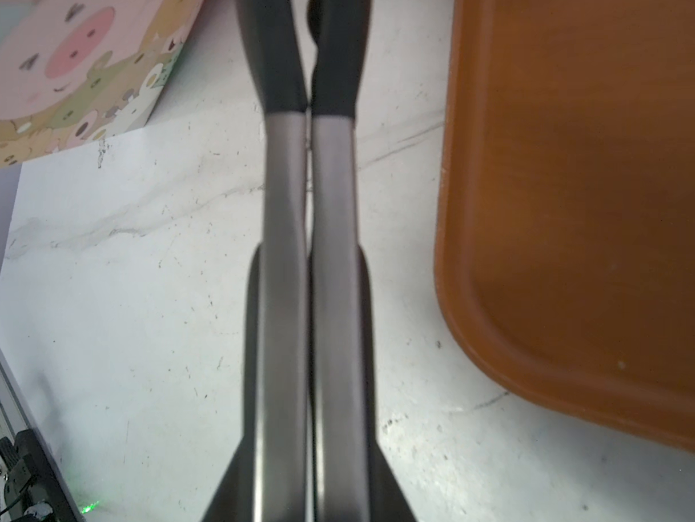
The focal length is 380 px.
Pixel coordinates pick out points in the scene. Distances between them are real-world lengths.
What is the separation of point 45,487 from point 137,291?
0.17 meters

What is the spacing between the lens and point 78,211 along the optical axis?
0.30 meters

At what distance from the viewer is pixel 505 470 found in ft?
0.45

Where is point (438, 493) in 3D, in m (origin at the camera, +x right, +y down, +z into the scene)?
(0.031, 0.075, 0.146)

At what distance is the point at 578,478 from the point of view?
12.6 cm

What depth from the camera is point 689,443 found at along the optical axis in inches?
4.07

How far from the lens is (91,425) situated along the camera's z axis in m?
0.27

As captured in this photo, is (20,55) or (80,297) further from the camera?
(80,297)

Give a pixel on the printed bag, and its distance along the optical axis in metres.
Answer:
(30,46), 0.125 metres

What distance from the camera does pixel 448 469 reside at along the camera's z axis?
14.5cm

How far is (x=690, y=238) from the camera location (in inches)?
4.34

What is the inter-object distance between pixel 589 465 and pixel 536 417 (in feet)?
0.05

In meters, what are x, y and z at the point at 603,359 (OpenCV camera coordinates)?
(0.071, 0.025, 0.120)

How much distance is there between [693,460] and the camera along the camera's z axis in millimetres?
114

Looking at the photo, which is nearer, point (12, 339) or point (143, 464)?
point (143, 464)

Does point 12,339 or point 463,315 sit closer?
point 463,315

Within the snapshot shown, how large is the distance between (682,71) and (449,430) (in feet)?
0.40

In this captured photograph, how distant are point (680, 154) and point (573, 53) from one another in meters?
0.04
